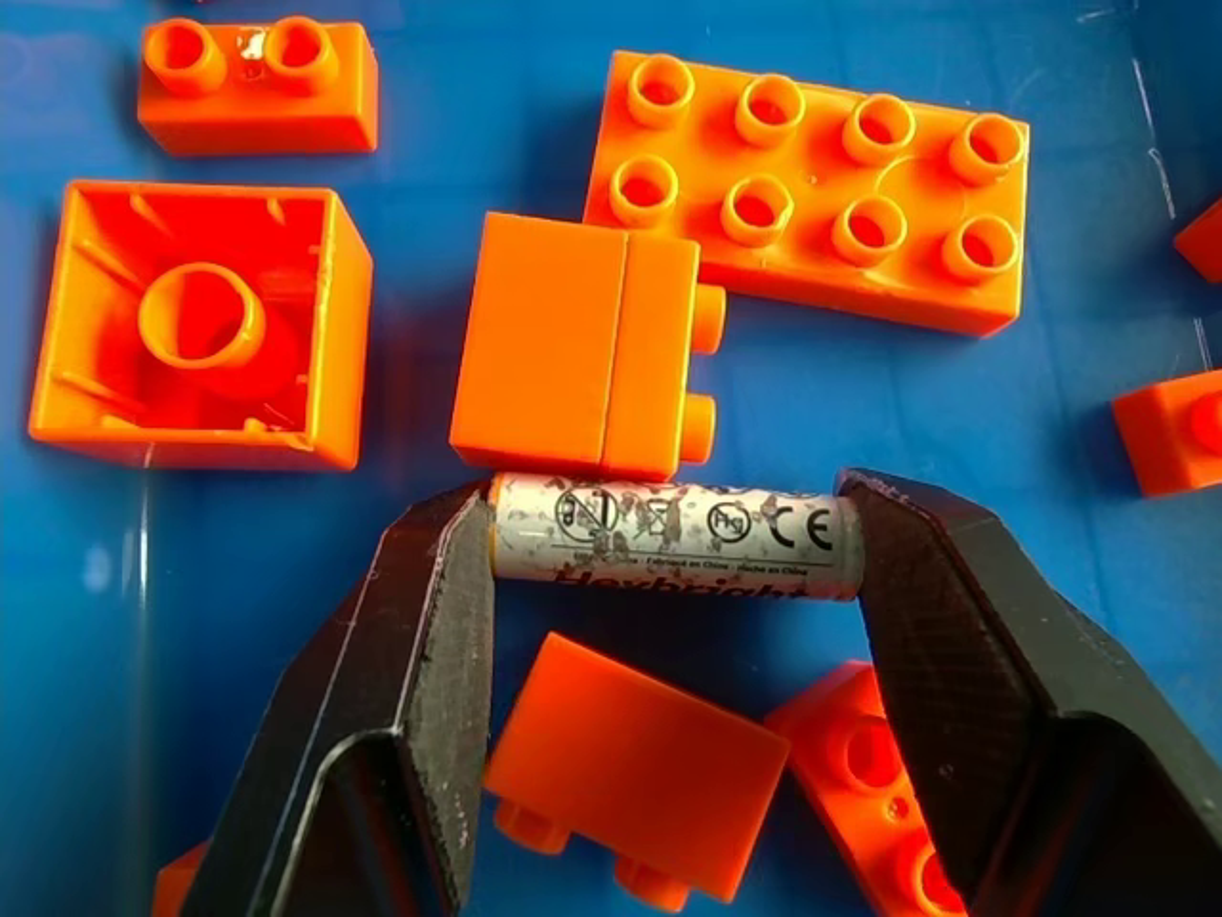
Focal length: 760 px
the battery maximum length (centimeters): 5
